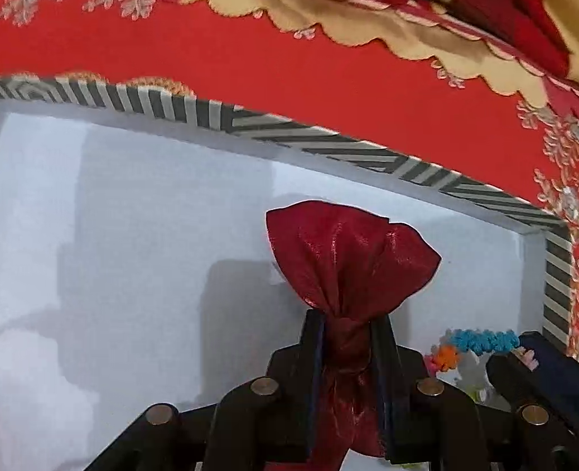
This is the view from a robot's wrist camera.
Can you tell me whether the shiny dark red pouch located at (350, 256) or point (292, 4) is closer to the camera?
The shiny dark red pouch located at (350, 256).

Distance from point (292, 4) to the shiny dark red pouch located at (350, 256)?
16.3 centimeters.

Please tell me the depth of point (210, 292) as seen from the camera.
14.3 centimeters.

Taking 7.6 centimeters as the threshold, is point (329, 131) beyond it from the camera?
Yes.

